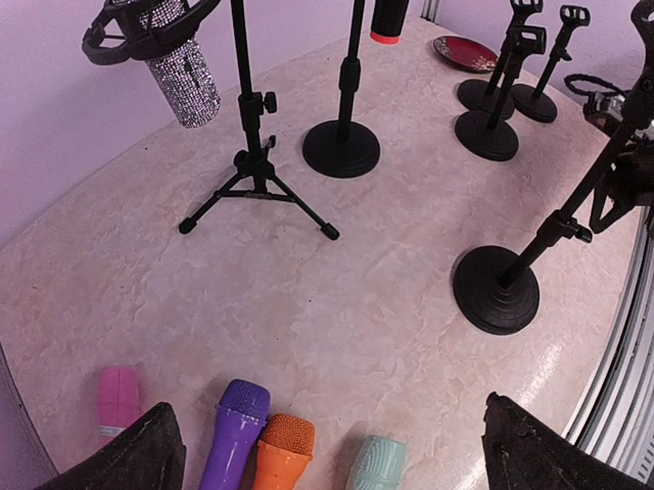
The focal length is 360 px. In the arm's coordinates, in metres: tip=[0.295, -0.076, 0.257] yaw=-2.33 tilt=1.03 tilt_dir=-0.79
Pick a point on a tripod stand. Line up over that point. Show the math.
Tripod stand: at (250, 160)
Spot straight below the gripper: (323, 444)
Offset right in the picture ~ -0.077 m
Offset up in the picture ~ 0.281 m
Picture right, in the arm's axes = (cos(yaw), sin(yaw)) = (cos(-2.33), sin(-2.33)) = (-0.688, -0.725)
Picture up, in the arm's axes = (-sin(yaw), cos(yaw)) = (0.725, -0.688)
Move = offset right * picture right + offset up * picture up = -0.077 * (-0.688, -0.725) + 0.281 * (0.725, -0.688) = (0.257, -0.138) m
Goal = tip + move = (0.295, -0.076) + (0.257, -0.138) = (0.552, -0.214) m
Distance to move = sqrt(0.257**2 + (-0.138)**2) = 0.292 m
Lined up to begin with (within 0.02 m)? 0.292 >= 0.02, so no
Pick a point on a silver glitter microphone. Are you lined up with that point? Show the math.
Silver glitter microphone: at (180, 71)
Spot straight below the gripper: (323, 444)
Offset right in the picture ~ -0.096 m
Offset up in the picture ~ 0.206 m
Picture right, in the arm's axes = (cos(yaw), sin(yaw)) = (cos(-2.33), sin(-2.33)) = (-0.688, -0.725)
Picture up, in the arm's axes = (-sin(yaw), cos(yaw)) = (0.725, -0.688)
Move = offset right * picture right + offset up * picture up = -0.096 * (-0.688, -0.725) + 0.206 * (0.725, -0.688) = (0.215, -0.072) m
Goal = tip + move = (0.295, -0.076) + (0.215, -0.072) = (0.510, -0.148) m
Distance to move = sqrt(0.215**2 + (-0.072)**2) = 0.227 m
Lined up (within 0.02 m)? 0.227 >= 0.02, so no
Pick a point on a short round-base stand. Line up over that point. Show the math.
Short round-base stand: at (501, 310)
Spot straight below the gripper: (323, 444)
Offset right in the picture ~ 0.200 m
Offset up in the picture ~ 0.126 m
Picture right, in the arm's axes = (cos(yaw), sin(yaw)) = (cos(-2.33), sin(-2.33)) = (-0.688, -0.725)
Picture up, in the arm's axes = (-sin(yaw), cos(yaw)) = (0.725, -0.688)
Move = offset right * picture right + offset up * picture up = 0.200 * (-0.688, -0.725) + 0.126 * (0.725, -0.688) = (-0.046, -0.232) m
Goal = tip + move = (0.295, -0.076) + (-0.046, -0.232) = (0.249, -0.308) m
Distance to move = sqrt((-0.046)**2 + (-0.232)**2) = 0.237 m
Lined up to begin with (within 0.02 m)? 0.237 >= 0.02, so no
